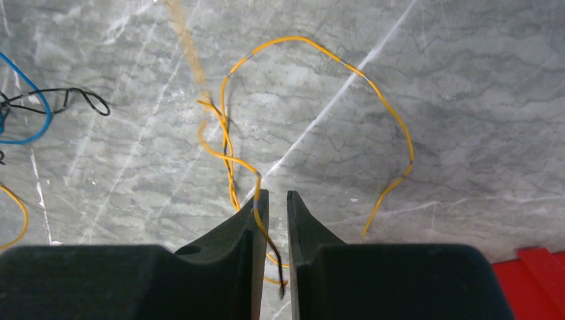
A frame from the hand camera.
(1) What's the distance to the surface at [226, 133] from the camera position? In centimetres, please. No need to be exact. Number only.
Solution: 16
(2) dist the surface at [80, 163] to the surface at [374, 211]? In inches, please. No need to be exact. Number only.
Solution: 8
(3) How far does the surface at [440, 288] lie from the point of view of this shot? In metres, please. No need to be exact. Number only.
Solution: 0.03
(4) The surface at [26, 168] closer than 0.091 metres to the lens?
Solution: no
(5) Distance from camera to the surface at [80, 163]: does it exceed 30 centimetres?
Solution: no
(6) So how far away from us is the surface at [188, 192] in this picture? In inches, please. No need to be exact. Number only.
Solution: 7
